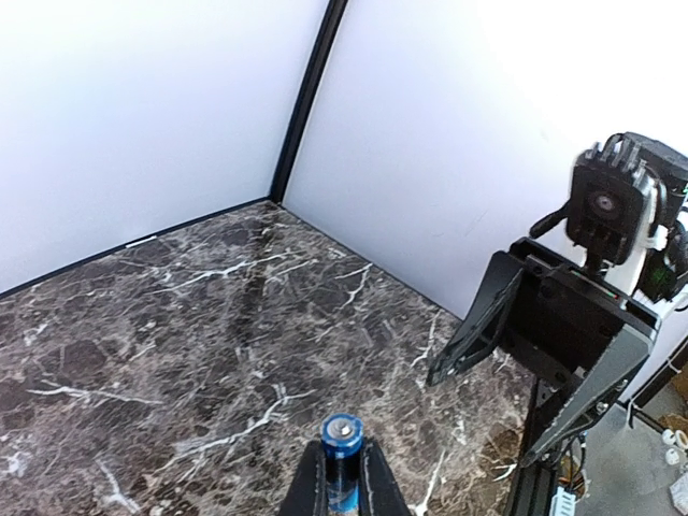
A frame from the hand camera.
Looking at the spot at (630, 369) and the spot at (61, 139), the one further back is the spot at (61, 139).
Looking at the spot at (509, 421) and the spot at (87, 37), the one further back is the spot at (509, 421).
Looking at the spot at (199, 476) and the spot at (613, 70), the one further back is the spot at (613, 70).
Measured in 3D, the distance from the spot at (61, 139) to the spot at (509, 421) is seventy-nine centimetres.
The range from the camera to the spot at (292, 200) is ninety-five centimetres.
The spot at (87, 37) and the spot at (613, 70) are eighty-three centimetres apart.
